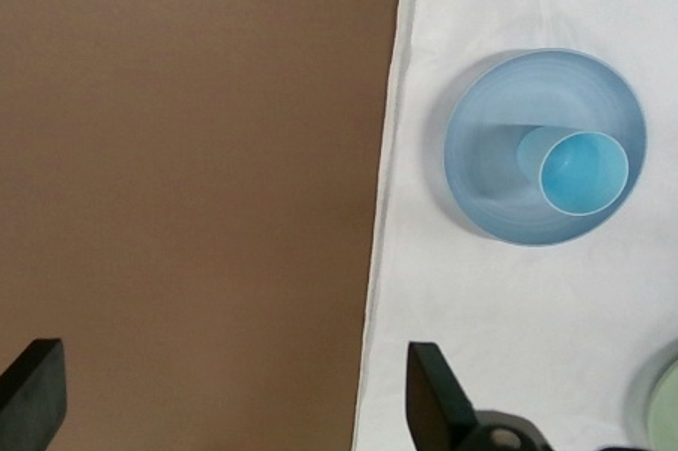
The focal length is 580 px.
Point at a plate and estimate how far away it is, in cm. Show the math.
Location: (561, 89)
Opposite edges: (444, 147), (645, 147)
Size in the image = 645 - 444 = 201 px
Actual size: about 19.9 cm
Distance from the camera = focal length * actual size / size in the image = 580 * 19.9 / 201 = 57.4 cm
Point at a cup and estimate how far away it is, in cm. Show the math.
Location: (578, 168)
Opposite edges: (565, 213), (576, 131)
Size in the image = sqrt((576 - 565)^2 + (213 - 131)^2) = 83 px
Actual size: about 8.1 cm
Distance from the camera = focal length * actual size / size in the image = 580 * 8.1 / 83 = 56.6 cm
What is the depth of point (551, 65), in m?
0.571
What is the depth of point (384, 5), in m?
0.574
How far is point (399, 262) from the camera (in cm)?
62.6
